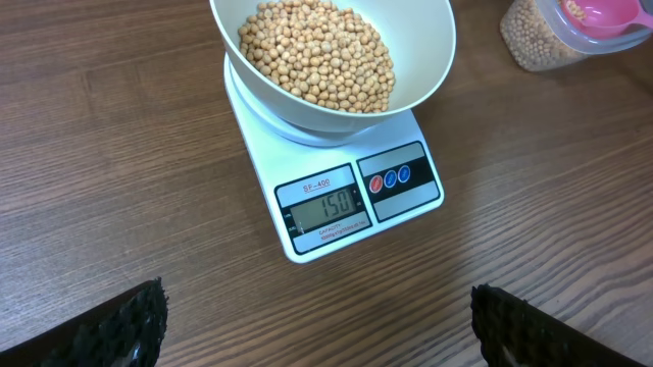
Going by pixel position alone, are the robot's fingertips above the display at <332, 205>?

No.

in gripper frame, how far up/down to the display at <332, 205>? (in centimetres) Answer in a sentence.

The TCP, moving up or down in gripper coordinates to center on the display at <332, 205>, needs to go 6 cm down.

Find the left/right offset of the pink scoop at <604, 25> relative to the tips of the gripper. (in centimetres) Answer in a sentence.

Measured left/right from the fingertips, the pink scoop at <604, 25> sits 29 cm to the right.

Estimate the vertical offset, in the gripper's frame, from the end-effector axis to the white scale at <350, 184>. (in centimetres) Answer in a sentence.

For the arm to point straight at the white scale at <350, 184>, its up/down shift in the end effector's frame is 5 cm down.

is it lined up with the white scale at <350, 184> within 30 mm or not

No.

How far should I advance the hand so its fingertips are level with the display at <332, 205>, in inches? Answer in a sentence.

The remaining forward travel before the fingers are even with the display at <332, 205> is 6 in.

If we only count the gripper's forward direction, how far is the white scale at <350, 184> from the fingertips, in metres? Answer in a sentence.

To be level with the white scale at <350, 184>, the gripper must still advance 0.17 m.

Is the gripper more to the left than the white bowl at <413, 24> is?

Yes.

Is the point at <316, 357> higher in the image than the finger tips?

No.

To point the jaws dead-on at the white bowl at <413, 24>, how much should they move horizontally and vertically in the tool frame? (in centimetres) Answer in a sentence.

To center the white bowl at <413, 24> on the tool axis, the gripper moves 7 cm to the right and 7 cm up.

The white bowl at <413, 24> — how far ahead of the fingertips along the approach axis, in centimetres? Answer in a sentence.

The approach-axis offset between the TCP and the white bowl at <413, 24> is 22 cm.

